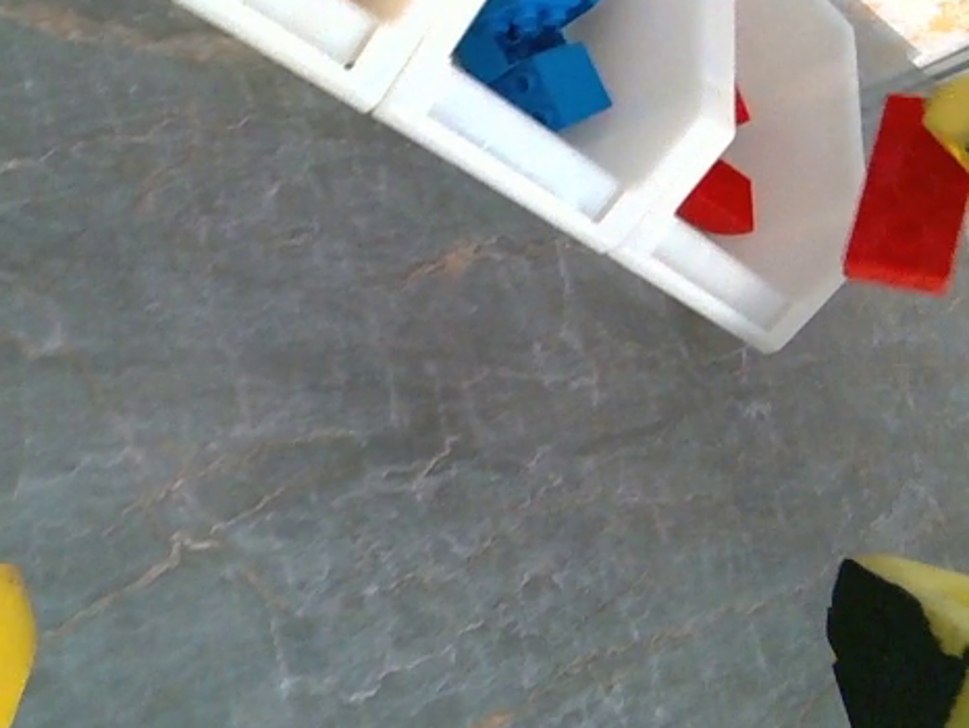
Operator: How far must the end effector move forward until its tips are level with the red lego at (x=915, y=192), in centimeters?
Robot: Close to 18.9 cm.
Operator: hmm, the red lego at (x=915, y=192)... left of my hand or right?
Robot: Right for the red lego at (x=915, y=192).
